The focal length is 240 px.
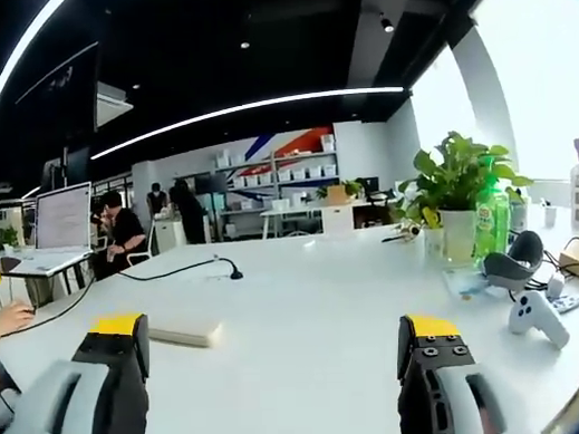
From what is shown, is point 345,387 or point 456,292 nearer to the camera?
point 345,387

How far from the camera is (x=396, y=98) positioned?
379.6 cm

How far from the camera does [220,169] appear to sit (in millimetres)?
5136

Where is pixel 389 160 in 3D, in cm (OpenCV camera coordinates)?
(220.3, -122.3, 470.5)

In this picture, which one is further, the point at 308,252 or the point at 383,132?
the point at 383,132

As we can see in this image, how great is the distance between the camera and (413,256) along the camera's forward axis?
626mm

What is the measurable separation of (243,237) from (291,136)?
245.5 cm

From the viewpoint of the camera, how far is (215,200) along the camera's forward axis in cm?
394.0

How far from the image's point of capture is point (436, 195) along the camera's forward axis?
595 millimetres

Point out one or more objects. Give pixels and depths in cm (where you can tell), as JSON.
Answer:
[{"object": "long white table", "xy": [311, 314], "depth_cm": 40.5}, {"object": "black cable", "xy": [161, 276]}, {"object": "game controller", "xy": [532, 314]}, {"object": "potted plant", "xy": [454, 196], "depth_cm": 55.2}, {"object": "open laptop", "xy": [60, 229]}]

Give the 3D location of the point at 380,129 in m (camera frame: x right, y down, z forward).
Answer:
(2.052, -1.910, 4.696)

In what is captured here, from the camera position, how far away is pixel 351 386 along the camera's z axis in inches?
8.31

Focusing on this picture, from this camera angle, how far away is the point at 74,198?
1.861 feet

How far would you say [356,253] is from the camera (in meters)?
0.750

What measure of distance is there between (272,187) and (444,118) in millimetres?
3616

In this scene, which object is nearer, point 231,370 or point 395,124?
point 231,370

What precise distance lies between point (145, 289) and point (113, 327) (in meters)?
0.613

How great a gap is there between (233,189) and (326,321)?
501.3 centimetres
